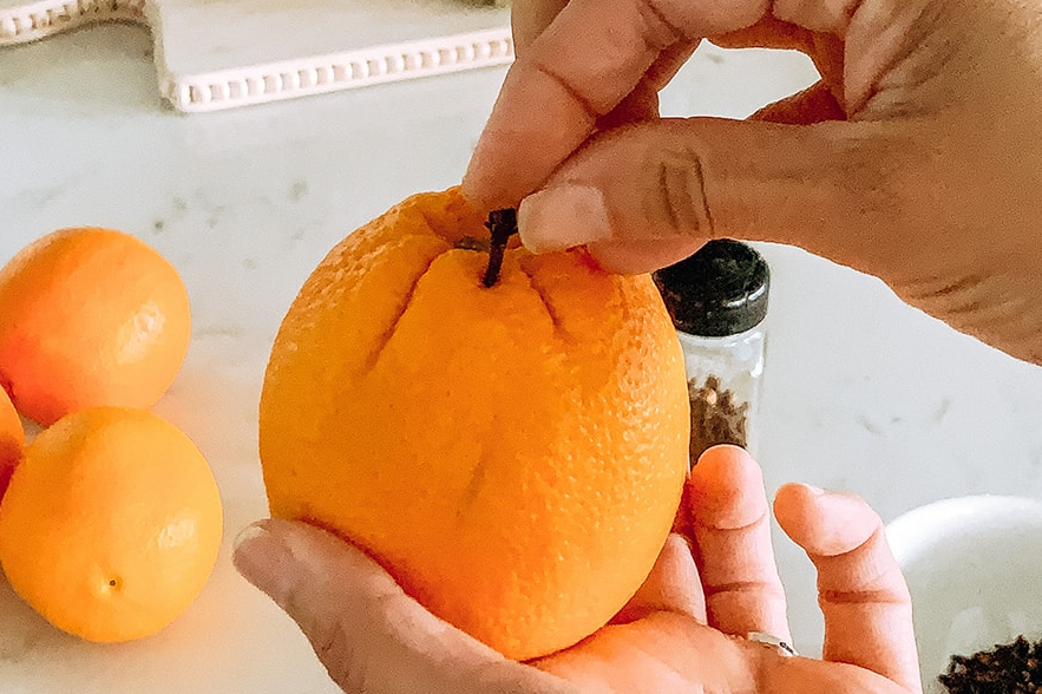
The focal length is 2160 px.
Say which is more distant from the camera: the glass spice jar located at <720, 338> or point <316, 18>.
Point <316, 18> is the more distant one.
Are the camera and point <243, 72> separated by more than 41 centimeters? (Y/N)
Y
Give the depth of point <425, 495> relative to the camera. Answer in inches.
Roughly 25.4 inches from the viewpoint.
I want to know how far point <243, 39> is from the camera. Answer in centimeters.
Approximately 95.9 centimeters.
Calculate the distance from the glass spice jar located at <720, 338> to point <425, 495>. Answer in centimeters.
It's about 14.9 centimeters.
